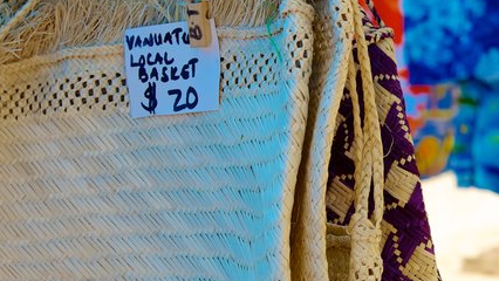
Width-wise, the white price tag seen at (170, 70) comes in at 70 mm.
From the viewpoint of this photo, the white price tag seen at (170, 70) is 1041 mm away.
